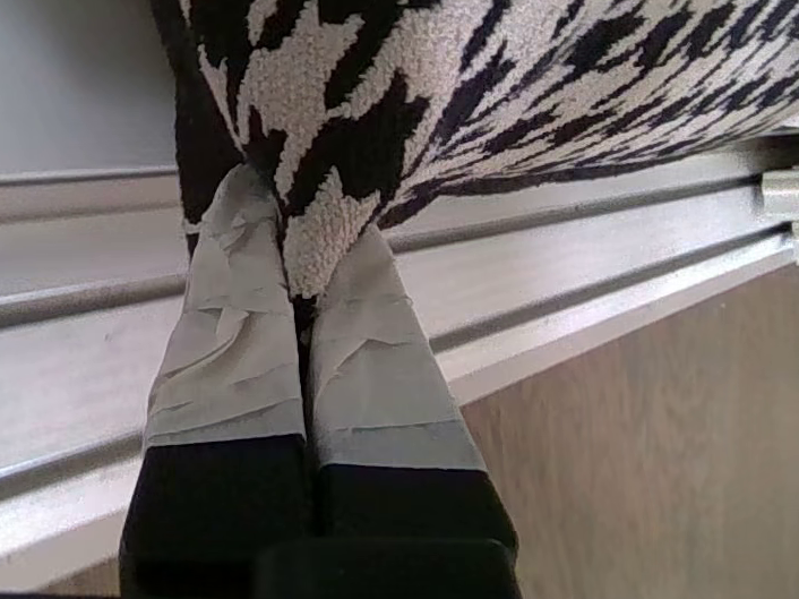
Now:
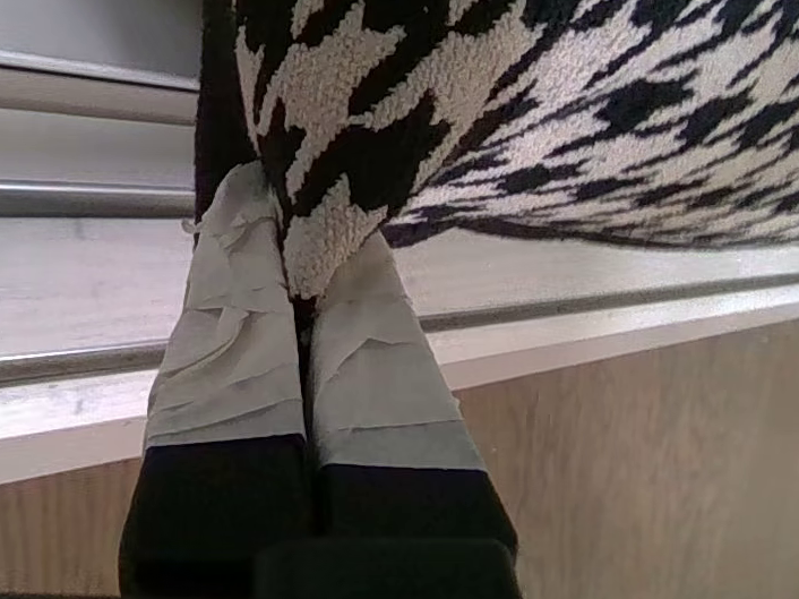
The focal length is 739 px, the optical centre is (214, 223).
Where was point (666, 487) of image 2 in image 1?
[653, 474]
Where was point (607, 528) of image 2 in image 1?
[600, 530]
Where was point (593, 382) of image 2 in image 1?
[555, 382]
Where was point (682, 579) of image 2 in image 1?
[691, 564]
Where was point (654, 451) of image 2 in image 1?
[634, 439]
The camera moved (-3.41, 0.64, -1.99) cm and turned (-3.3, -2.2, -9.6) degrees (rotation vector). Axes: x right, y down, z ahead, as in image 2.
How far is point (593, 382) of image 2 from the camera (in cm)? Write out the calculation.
Match in image 1: (555, 382)
Lens distortion: small
Without the rotation = (555, 382) rotated by (3.3, 2.2, 9.6) degrees = (557, 398)
Disparity in x = 557 - 593 = -36 px
Pixels from centre = 557 - 214 = 343 px
Depth = (focal length × move right - pixels from centre × move ahead) / disparity = (739 × (-3.41) - 343 × (-1.99)) / (-36) = (-2519.99 - (-682.57)) / (-36) = -1837.42 / (-36) = 51.0 cm
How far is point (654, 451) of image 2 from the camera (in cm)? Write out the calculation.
Match in image 1: (634, 439)
Lens distortion: small
Without the rotation = (634, 439) rotated by (3.3, 2.2, 9.6) degrees = (625, 467)
Disparity in x = 625 - 654 = -29 px
Pixels from centre = 625 - 214 = 411 px
Depth = (focal length × move right - pixels from centre × move ahead) / disparity = (739 × (-3.41) - 411 × (-1.99)) / (-29) = (-2519.99 - (-817.89)) / (-29) = -1702.1 / (-29) = 58.7 cm
